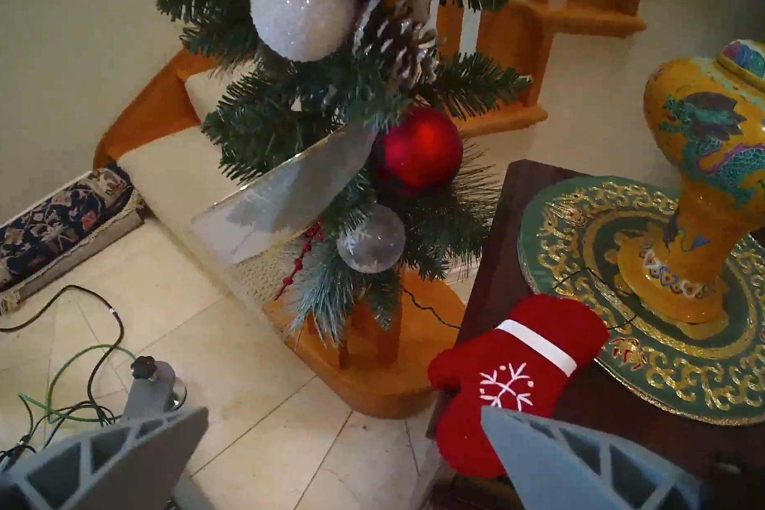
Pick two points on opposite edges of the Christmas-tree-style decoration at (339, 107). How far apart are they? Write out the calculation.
Actual size ≈ 29.3 cm
Opposite edges: (205, 133), (518, 73)
Apparent size = √((518 - 205)² + (133 - 73)²) = 319 px
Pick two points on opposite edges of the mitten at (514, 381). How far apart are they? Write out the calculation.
Actual size ≈ 6.1 cm
Opposite edges: (466, 342), (551, 412)
Apparent size = √((551 - 466)² + (412 - 342)²) = 110 px
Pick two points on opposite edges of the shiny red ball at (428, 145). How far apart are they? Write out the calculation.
Actual size ≈ 6.8 cm
Opposite edges: (394, 177), (453, 123)
Apparent size = √((453 - 394)² + (177 - 123)²) = 80 px
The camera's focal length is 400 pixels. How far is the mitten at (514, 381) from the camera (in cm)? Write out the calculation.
Depth = focal length · actual size / apparent size = 400 · 6.1 / 110 = 22.2 cm
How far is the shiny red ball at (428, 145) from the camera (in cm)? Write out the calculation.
Depth = focal length · actual size / apparent size = 400 · 6.8 / 80 = 34.0 cm
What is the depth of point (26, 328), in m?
1.172
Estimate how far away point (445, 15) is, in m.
0.634
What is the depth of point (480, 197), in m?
0.375
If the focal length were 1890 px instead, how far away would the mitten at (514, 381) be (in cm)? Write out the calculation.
Depth = focal length · actual size / apparent size = 1890 · 6.1 / 110 = 104.8 cm
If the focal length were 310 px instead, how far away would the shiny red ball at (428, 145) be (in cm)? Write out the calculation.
Depth = focal length · actual size / apparent size = 310 · 6.8 / 80 = 26.4 cm
